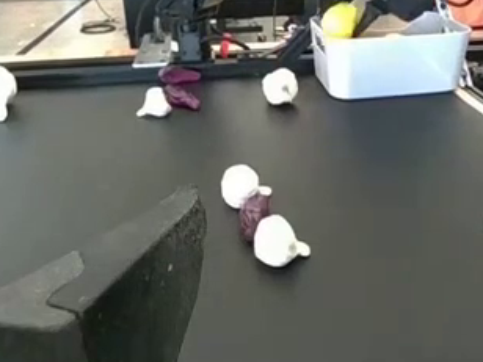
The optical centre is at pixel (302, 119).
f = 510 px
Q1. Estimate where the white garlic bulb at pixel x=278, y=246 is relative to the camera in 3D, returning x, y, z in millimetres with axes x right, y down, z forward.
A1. (-17, 87, 348)

